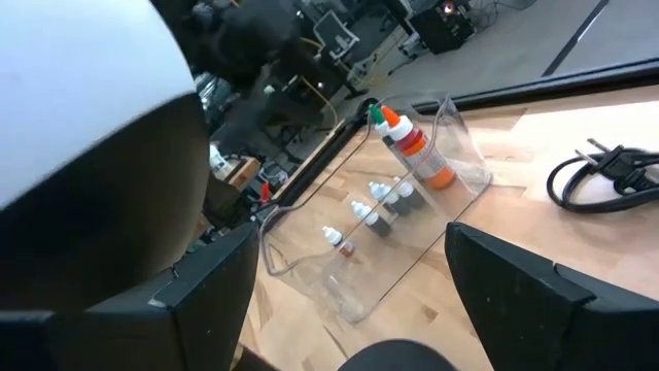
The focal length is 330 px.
the spot at pixel <384, 48> depth from viewpoint: 5445 mm.
distance camera to the spot at pixel <618, 55>: 1633 mm.
nearer item, the spot at pixel <140, 352> vs the spot at pixel <643, 248>: The spot at pixel <140, 352>.
line length the spot at pixel <643, 248> to the spot at pixel <384, 48>: 5733 mm.
the spot at pixel <383, 88> → the spot at pixel <140, 352> length: 4456 mm.
range the spot at pixel <472, 242> to the spot at pixel <618, 55>: 2168 mm.
distance camera to the spot at pixel <383, 88>: 4267 mm.
lens-to-spot at pixel <472, 242> distance: 96 mm.
